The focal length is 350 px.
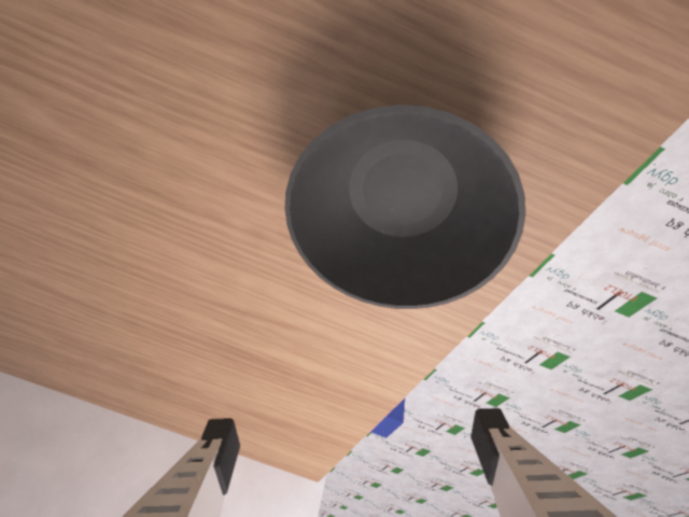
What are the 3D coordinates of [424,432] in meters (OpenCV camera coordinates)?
(0.477, 1.033, 2.053)

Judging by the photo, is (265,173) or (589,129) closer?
(589,129)

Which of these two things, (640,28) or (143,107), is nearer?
(640,28)

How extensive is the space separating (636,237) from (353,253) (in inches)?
47.47

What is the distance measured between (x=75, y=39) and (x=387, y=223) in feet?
0.710

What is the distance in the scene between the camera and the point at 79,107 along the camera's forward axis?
0.754 feet

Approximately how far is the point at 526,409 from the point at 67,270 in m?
1.954

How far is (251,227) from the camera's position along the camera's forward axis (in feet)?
0.874

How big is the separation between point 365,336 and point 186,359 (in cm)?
23.2

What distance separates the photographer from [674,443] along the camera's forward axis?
1.655m

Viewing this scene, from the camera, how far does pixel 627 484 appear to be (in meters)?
1.977

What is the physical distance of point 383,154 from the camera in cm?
20.6

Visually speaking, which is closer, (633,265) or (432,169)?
(432,169)

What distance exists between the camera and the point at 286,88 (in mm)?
197

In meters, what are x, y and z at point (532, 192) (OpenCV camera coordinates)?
(0.113, -0.040, 0.207)

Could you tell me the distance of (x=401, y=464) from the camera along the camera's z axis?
2400mm

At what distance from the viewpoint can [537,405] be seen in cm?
167.6
